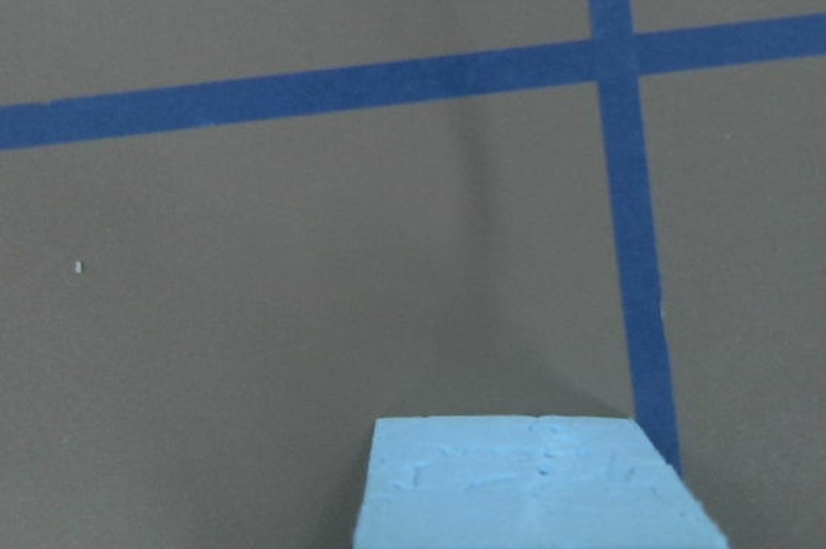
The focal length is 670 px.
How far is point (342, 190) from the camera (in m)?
0.159
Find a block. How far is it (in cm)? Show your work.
Pixel: (457, 482)
Edge pixels: (367, 482), (681, 482)
Size in pixels = 681 - 367 = 314 px
Real size ~ 6.1 cm
Distance from the camera = focal length * real size / size in pixels = 670 * 6.1 / 314 = 13.0 cm
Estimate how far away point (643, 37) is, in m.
0.162
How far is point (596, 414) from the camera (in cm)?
16.6
